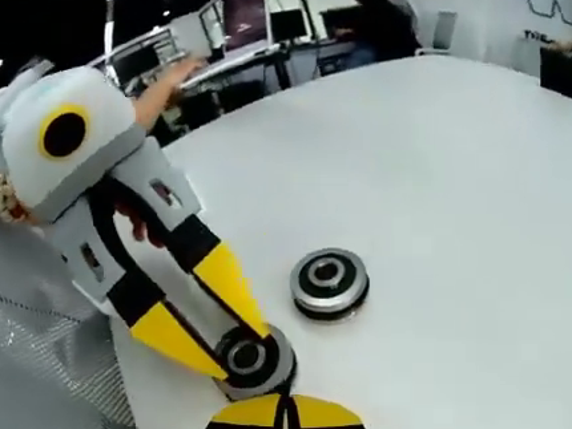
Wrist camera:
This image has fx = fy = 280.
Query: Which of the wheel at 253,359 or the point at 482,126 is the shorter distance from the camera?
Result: wheel at 253,359
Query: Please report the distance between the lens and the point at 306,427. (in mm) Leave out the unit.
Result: 67
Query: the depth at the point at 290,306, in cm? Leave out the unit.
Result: 15.8
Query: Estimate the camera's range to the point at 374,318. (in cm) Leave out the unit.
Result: 13.6
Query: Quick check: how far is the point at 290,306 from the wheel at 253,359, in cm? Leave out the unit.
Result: 4.6
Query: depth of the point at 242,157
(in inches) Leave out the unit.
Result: 14.0
